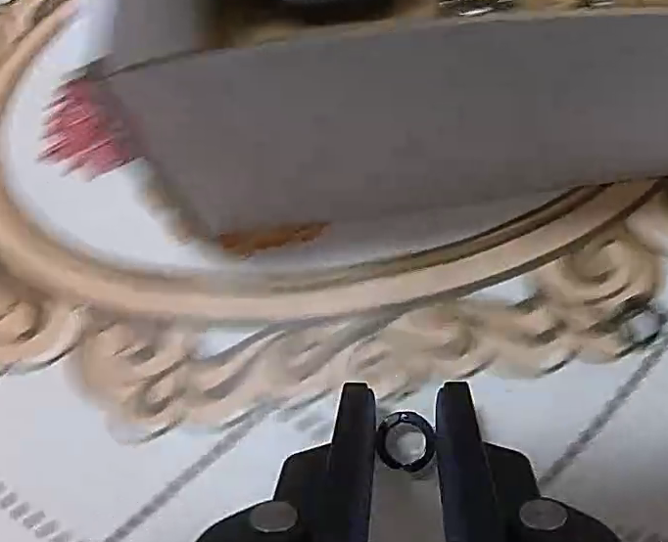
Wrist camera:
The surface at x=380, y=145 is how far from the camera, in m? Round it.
0.12 meters

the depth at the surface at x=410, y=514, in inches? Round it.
5 inches

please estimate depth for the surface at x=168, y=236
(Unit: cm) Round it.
16 centimeters

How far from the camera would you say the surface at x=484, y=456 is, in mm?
90 millimeters

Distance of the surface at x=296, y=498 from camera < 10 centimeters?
yes

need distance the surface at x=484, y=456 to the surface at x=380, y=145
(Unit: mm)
67 millimeters

